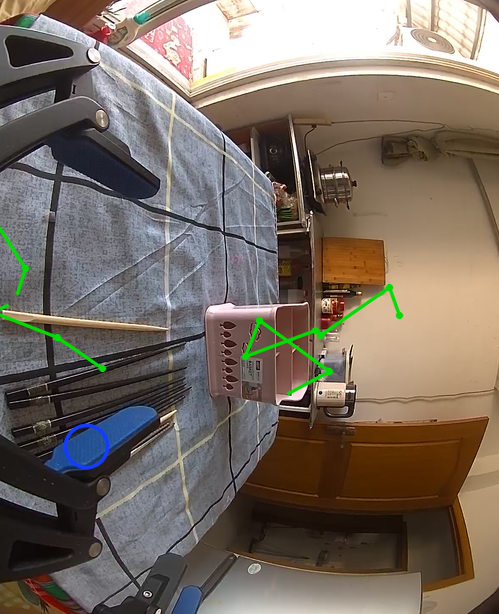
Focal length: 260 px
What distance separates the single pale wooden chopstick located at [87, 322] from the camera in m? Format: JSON {"estimate_m": 0.20}
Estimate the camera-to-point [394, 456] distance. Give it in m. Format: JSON {"estimate_m": 1.26}
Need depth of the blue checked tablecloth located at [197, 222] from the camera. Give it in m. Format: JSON {"estimate_m": 0.36}
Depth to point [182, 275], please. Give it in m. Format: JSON {"estimate_m": 0.33}
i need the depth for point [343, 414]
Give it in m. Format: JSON {"estimate_m": 1.31}
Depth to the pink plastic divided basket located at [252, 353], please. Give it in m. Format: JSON {"estimate_m": 0.37}
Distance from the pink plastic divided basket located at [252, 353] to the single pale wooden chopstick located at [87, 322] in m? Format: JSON {"estimate_m": 0.23}
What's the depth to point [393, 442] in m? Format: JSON {"estimate_m": 1.27}
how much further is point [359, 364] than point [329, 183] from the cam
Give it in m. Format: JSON {"estimate_m": 0.31}
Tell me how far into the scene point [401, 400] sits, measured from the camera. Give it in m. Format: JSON {"estimate_m": 1.57}
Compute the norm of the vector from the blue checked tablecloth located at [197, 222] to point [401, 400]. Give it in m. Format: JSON {"estimate_m": 1.87}
